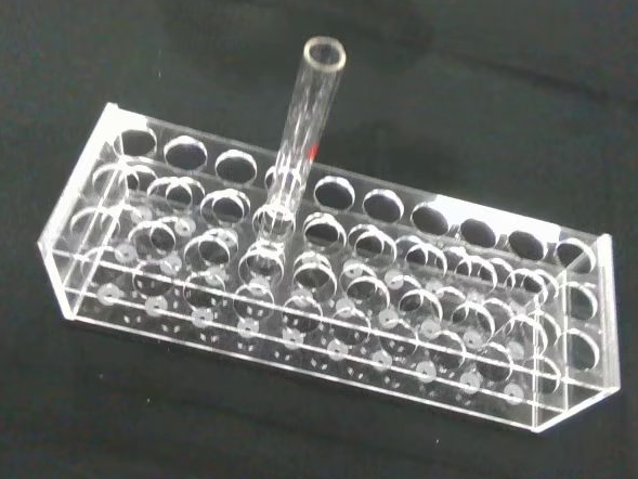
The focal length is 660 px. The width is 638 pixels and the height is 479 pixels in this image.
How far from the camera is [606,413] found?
0.358 metres

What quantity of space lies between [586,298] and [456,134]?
0.528 feet

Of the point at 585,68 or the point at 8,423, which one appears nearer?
the point at 8,423

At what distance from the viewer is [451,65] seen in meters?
0.473

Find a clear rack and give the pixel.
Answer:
(330, 296)

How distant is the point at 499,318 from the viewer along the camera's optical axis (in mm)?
338

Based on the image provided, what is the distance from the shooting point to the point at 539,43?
0.504 meters

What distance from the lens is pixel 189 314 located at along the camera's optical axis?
1.052ft

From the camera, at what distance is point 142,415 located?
1.023 feet

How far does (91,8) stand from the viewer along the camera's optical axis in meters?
0.436

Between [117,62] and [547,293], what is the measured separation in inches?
11.42

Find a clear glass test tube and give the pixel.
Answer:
(297, 154)

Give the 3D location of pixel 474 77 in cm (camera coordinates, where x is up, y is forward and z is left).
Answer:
(11.5, 47.1, -11.1)

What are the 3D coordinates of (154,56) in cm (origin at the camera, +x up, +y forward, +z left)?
(11.7, 42.5, 10.5)

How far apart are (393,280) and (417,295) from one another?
1.6 cm

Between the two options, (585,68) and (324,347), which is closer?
(324,347)

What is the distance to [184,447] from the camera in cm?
30.8

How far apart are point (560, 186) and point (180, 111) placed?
0.248m
